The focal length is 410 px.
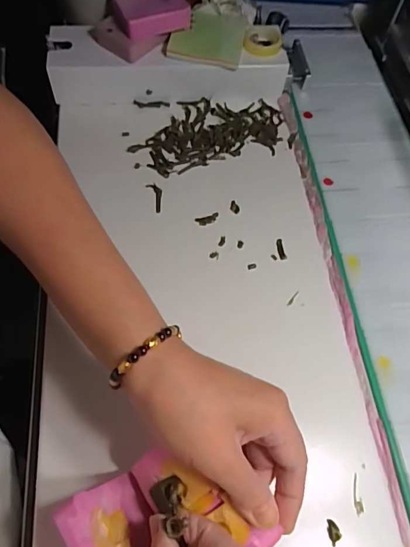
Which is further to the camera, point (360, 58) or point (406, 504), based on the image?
point (360, 58)

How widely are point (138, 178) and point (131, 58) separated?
0.129 metres

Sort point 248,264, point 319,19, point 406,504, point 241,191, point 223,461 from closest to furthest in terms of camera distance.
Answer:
1. point 223,461
2. point 406,504
3. point 248,264
4. point 241,191
5. point 319,19

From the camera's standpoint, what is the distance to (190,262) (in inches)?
15.32

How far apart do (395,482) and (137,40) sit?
463 millimetres

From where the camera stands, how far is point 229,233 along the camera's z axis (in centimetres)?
40.4

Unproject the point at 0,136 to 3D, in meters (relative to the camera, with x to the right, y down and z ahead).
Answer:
(-0.114, -0.076, 0.234)

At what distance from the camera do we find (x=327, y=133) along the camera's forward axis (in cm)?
46.8

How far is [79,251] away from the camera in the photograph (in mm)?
230

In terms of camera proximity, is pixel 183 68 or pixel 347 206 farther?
pixel 183 68

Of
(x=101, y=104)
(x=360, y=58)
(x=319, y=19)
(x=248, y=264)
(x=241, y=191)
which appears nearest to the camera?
(x=248, y=264)

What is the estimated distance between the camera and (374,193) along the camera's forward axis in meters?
0.430

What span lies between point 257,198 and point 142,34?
20.5cm

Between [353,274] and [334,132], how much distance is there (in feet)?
0.577

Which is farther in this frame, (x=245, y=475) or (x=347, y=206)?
(x=347, y=206)

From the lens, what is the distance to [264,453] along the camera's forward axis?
0.251 metres

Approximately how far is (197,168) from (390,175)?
0.199m

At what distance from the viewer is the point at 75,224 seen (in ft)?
0.774

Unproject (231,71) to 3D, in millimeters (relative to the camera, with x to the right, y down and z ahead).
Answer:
(28, -214, 466)

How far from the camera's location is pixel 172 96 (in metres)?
0.484

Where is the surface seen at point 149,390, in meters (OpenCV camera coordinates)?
(-0.029, 0.062, 0.212)

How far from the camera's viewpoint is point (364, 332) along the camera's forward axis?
356 millimetres

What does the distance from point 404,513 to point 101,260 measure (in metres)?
0.279
